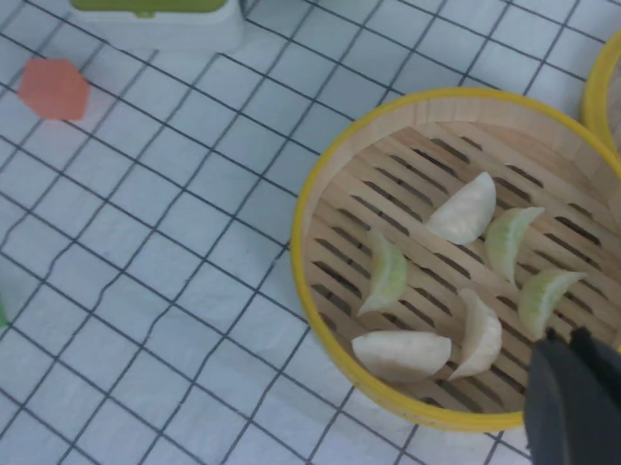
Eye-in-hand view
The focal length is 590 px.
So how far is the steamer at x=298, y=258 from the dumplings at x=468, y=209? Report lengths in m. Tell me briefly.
approx 0.125 m
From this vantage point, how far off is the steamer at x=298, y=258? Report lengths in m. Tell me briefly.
Estimated at 0.369 m.
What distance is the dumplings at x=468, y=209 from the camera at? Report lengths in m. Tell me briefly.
Maybe 0.401 m.
